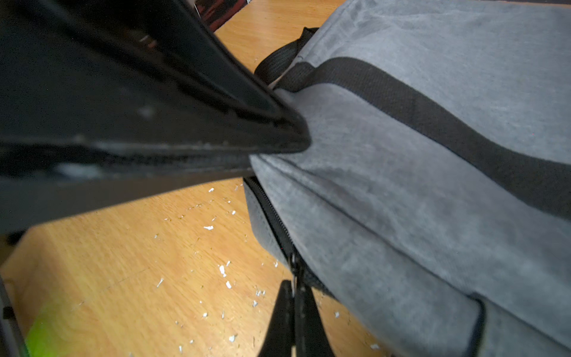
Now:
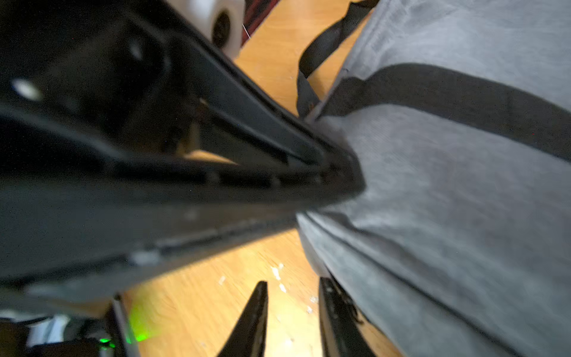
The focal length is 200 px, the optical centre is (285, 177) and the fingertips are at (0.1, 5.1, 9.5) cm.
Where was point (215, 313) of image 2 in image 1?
[149, 319]
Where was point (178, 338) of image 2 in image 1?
[97, 353]
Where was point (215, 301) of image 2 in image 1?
[150, 306]
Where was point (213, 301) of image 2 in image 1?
[147, 306]
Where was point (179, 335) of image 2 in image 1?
[100, 349]
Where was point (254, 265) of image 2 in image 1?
[199, 264]
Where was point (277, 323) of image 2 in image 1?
[221, 321]
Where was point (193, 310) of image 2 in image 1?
[121, 319]
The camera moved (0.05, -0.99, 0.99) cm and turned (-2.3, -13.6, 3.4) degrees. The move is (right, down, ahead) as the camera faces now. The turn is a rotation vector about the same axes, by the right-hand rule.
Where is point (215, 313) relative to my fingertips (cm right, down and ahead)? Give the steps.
Match in image 1: (149, 319)
Lens distortion: small
With the camera's turn undone = (149, 319) rotated by (2.3, 13.6, -3.4) degrees = (219, 298)
Parallax in y = 298 - 313 = -15 px
Pixels from centre = 298 - 177 = 121 px
Depth = (focal length * move down - pixels from centre * move ahead) / parallax = (200 * (-0.99) - 121 * 0.99) / (-15) = (-198 - 119.79) / (-15) = -317.79 / (-15) = 21.2 cm
Right of the camera ~ -7.4 cm
Down from the camera ~ 13.5 cm
Offset = (right, down, depth) - fingertips = (-7.4, 13.5, 21.2) - (0.1, 5.1, 9.5) = (-7.5, 8.4, 11.7) cm
Would closing now pinch that exact spot? no
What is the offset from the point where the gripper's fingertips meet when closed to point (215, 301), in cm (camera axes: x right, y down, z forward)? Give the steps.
Match in image 1: (150, 306)
Lens distortion: small
With the camera's turn undone = (150, 306) rotated by (2.3, 13.6, -3.4) degrees = (219, 287)
Parallax in y = 287 - 301 = -14 px
Pixels from centre = 287 - 177 = 110 px
Depth = (focal length * move down - pixels from centre * move ahead) / parallax = (200 * (-0.99) - 110 * 0.99) / (-14) = (-198 - 108.9) / (-14) = -306.9 / (-14) = 21.9 cm
Right of the camera ~ -7.6 cm
Down from the camera ~ 12.7 cm
Offset = (right, down, depth) - fingertips = (-7.6, 12.7, 21.9) - (0.1, 5.1, 9.5) = (-7.7, 7.6, 12.4) cm
Would closing now pinch that exact spot? no
